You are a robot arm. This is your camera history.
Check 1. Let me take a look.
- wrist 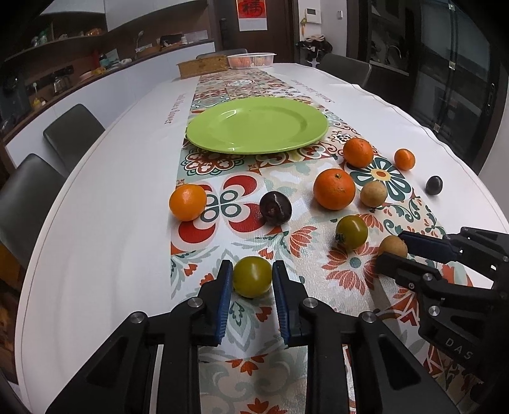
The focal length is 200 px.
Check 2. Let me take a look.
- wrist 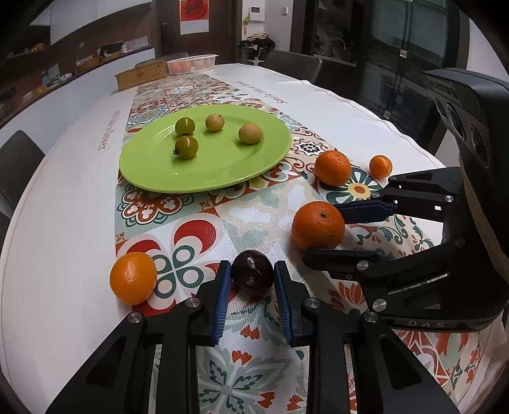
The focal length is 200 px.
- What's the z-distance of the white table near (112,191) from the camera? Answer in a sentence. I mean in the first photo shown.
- The distance between the camera and the white table near (112,191) comes out to 22.7 cm.
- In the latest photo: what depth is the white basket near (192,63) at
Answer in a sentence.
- The camera sees the white basket near (192,63) at a depth of 69.0 cm.
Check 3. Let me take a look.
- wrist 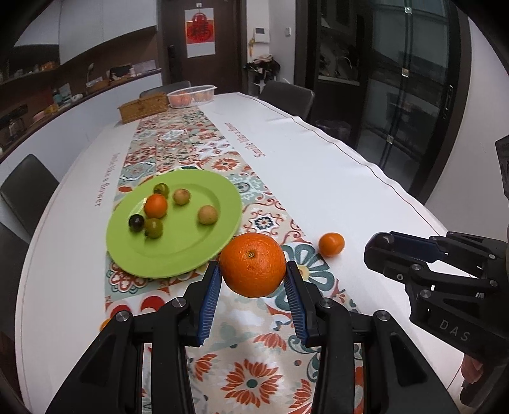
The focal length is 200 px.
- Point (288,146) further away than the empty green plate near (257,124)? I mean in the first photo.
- no
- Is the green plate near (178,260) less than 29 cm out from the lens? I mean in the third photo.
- yes
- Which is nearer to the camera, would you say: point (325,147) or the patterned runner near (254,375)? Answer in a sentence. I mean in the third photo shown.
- Checking point (325,147) against the patterned runner near (254,375), the one with less depth is the patterned runner near (254,375).
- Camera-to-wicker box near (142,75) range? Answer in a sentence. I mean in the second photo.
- The wicker box near (142,75) appears at a camera distance of 63.2 cm.
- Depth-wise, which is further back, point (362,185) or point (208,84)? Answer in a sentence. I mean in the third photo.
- Of point (362,185) and point (208,84), the one farther from the camera is point (208,84).
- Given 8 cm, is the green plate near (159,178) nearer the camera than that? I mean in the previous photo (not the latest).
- no
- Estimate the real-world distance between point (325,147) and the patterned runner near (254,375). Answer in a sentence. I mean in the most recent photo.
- In the real scene, point (325,147) and the patterned runner near (254,375) are separated by 49.8 cm, point to point.
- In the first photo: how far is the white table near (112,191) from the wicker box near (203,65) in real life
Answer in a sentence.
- The distance separating the wicker box near (203,65) and the white table near (112,191) is roughly 91.6 cm.
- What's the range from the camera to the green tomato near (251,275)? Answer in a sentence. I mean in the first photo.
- Relative to the camera, the green tomato near (251,275) sits at a depth of 11.9 cm.
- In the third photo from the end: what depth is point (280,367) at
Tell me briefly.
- The depth of point (280,367) is 9.8 cm.
